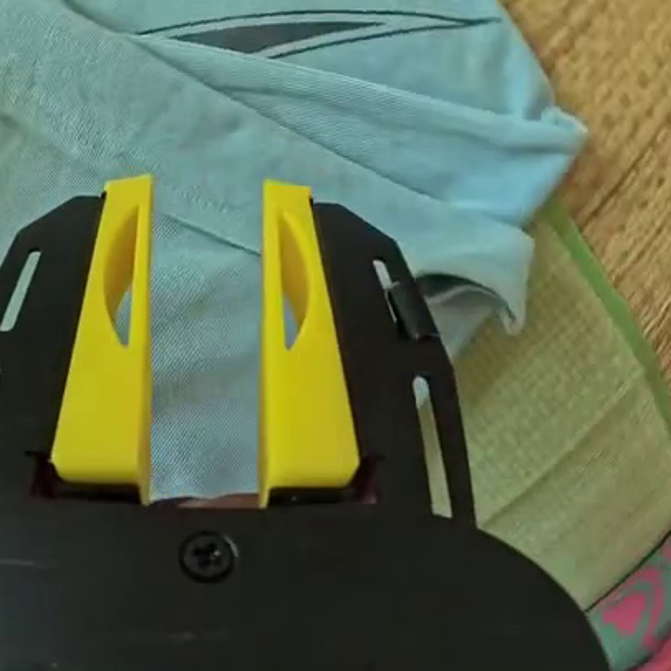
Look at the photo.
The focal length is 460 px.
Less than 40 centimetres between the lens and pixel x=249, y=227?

yes

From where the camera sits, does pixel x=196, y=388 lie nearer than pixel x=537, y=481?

yes

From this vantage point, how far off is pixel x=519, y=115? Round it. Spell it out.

twenty-nine centimetres

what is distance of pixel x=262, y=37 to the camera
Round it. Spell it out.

twenty-six centimetres

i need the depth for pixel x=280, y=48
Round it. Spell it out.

twenty-seven centimetres

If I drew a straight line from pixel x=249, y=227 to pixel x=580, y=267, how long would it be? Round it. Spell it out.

twenty-five centimetres

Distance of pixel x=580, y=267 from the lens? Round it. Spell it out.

thirty-four centimetres

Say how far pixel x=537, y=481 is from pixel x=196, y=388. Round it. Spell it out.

twenty-nine centimetres

